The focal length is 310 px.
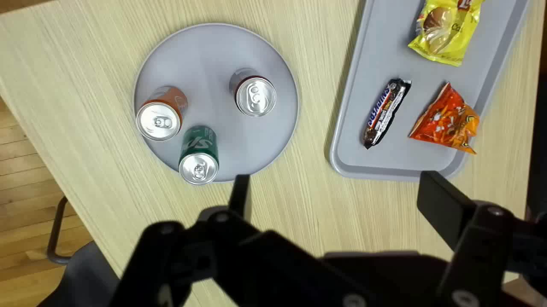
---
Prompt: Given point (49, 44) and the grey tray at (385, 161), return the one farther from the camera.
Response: the grey tray at (385, 161)

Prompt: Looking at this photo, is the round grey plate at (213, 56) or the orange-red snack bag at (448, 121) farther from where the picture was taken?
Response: the orange-red snack bag

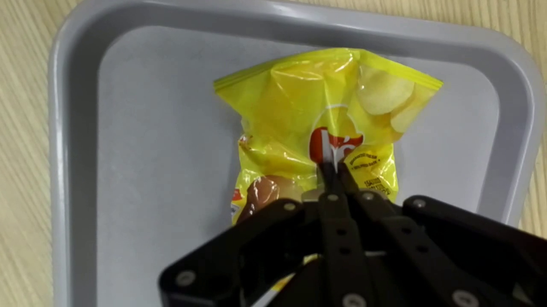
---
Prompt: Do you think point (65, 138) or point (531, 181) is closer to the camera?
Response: point (65, 138)

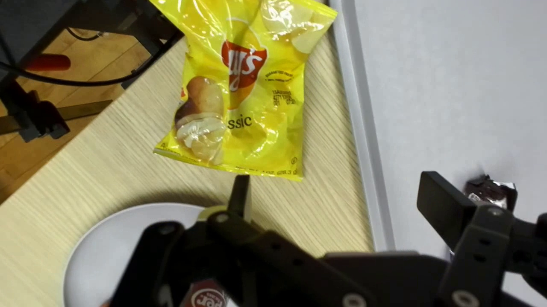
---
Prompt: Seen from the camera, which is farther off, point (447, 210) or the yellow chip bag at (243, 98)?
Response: the yellow chip bag at (243, 98)

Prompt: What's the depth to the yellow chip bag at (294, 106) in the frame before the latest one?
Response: 16.4 cm

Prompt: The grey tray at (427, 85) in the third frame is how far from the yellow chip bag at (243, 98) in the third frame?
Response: 15.0 cm

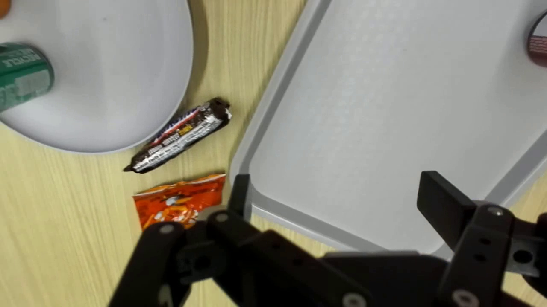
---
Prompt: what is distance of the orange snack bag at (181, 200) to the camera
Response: 35.4 cm

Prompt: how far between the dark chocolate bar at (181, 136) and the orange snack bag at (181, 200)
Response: 7.5 cm

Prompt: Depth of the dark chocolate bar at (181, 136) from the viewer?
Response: 33.3 cm

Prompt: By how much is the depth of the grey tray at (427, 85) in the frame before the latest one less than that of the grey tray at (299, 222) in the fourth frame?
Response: 12.6 cm

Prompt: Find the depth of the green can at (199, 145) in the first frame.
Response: 44.8 cm

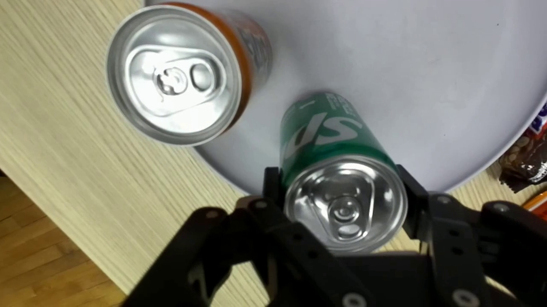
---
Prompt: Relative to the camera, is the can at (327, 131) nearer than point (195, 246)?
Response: no

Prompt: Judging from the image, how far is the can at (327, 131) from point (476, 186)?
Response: 16.7 cm

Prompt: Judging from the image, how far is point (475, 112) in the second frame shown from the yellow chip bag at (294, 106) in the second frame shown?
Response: 13.5 cm

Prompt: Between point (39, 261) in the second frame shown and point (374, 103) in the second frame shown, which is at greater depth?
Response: point (39, 261) in the second frame shown

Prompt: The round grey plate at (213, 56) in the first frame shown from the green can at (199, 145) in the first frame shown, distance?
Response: 14.6 cm

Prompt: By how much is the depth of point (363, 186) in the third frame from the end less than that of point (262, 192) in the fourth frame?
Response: 9.1 cm

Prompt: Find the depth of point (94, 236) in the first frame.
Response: 56.5 cm

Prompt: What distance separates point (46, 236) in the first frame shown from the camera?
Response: 134.8 cm

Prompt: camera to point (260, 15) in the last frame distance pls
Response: 20.4 cm

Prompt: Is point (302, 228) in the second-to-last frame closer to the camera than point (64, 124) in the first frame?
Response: yes

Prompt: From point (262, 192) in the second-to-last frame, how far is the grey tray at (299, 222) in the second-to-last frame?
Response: 5.8 cm

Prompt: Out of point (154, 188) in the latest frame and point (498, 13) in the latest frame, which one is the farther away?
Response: point (154, 188) in the latest frame

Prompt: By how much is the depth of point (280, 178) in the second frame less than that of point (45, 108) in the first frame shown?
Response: 29.6 cm

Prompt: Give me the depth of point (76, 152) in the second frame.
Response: 19.1 cm

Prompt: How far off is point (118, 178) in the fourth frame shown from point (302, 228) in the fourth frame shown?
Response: 23.3 cm

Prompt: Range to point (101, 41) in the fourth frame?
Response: 31.5 cm

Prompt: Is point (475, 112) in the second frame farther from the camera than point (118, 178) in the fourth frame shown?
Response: no

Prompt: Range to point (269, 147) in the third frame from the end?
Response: 25.0 cm

